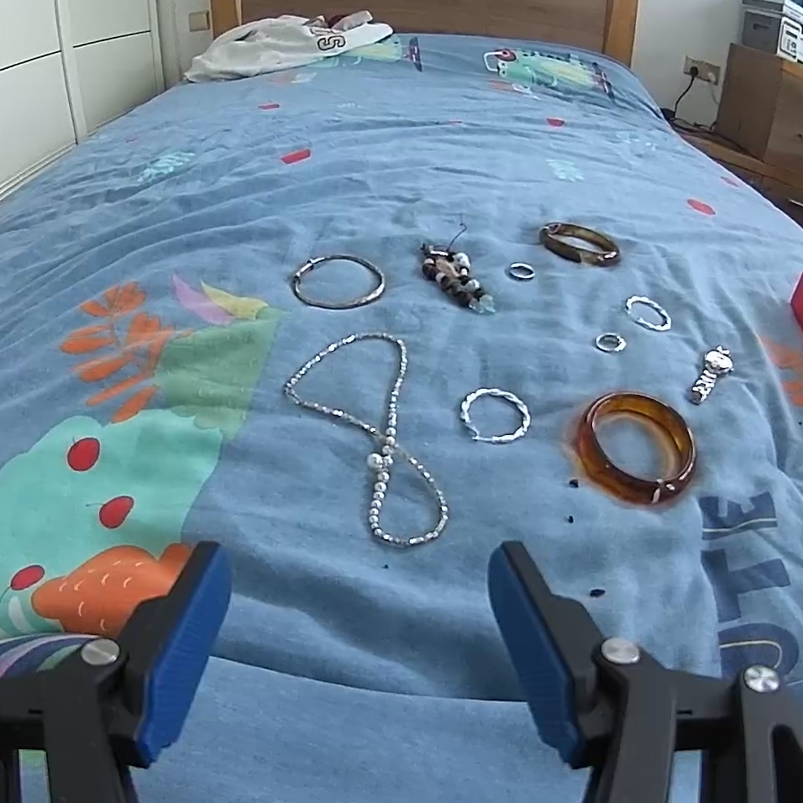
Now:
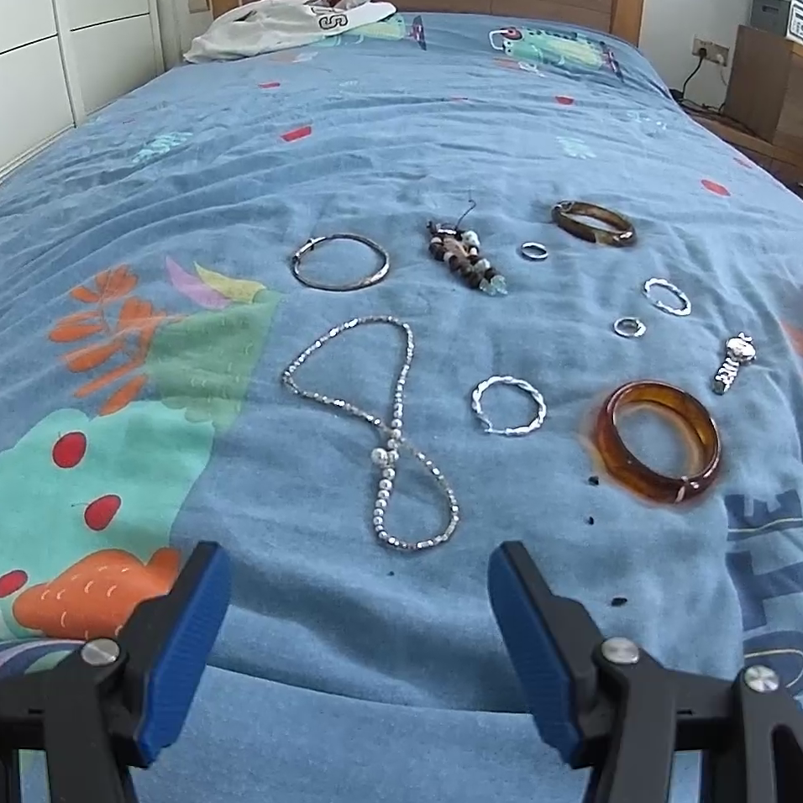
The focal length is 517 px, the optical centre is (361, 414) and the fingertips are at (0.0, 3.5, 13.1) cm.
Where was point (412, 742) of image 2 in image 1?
[405, 728]
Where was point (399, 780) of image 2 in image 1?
[393, 764]
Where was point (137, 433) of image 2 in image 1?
[148, 439]
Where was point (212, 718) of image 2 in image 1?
[219, 703]
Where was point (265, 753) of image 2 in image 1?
[269, 736]
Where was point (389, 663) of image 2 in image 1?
[384, 646]
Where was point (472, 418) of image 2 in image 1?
[460, 426]
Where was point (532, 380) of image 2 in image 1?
[517, 392]
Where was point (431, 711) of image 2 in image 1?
[423, 698]
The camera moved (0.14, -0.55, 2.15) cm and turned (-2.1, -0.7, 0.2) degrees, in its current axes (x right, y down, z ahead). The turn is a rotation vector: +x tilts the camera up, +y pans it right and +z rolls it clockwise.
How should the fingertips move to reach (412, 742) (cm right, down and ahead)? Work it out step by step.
In image 1: (405, 728)
Lens distortion: too large to triangulate
Estimated depth ≈ 15.5 cm
Right of the camera ≈ 1.8 cm
Down from the camera ≈ 11.5 cm
Offset = (right, down, depth) − fingertips = (1.8, 11.5, 15.5) − (0.0, 3.5, 13.1) = (1.8, 8.0, 2.4) cm
Between the fingers? no
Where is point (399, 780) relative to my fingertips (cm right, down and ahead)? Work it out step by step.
In image 1: (393, 764)
Lens distortion: too large to triangulate
Estimated depth ≈ 14.5 cm
Right of the camera ≈ 1.3 cm
Down from the camera ≈ 12.6 cm
Offset = (right, down, depth) − fingertips = (1.3, 12.6, 14.5) − (0.0, 3.5, 13.1) = (1.3, 9.1, 1.4) cm
Between the fingers? no
